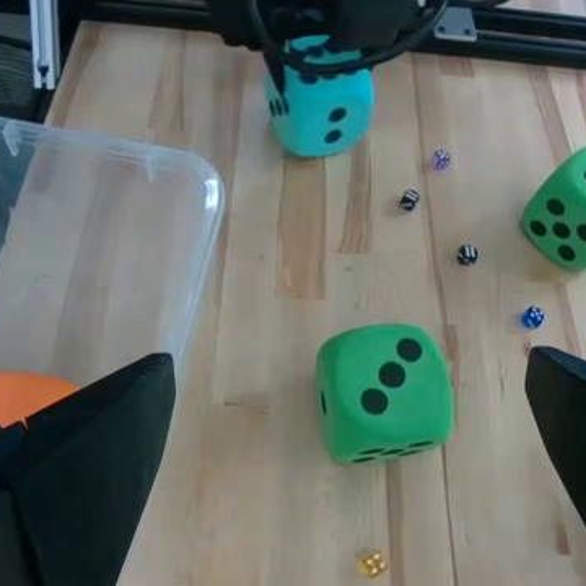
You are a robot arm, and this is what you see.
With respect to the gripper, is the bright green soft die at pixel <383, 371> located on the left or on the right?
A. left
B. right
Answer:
B
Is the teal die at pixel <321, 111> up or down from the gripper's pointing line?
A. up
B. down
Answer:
A
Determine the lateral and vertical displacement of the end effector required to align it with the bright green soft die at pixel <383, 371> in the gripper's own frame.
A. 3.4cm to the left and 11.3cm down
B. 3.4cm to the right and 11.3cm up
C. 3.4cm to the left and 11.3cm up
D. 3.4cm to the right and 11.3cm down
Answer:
D
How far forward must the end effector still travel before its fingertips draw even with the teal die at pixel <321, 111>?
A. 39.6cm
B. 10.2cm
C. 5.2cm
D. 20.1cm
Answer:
A
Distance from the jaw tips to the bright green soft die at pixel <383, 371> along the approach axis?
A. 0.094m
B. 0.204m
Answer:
B
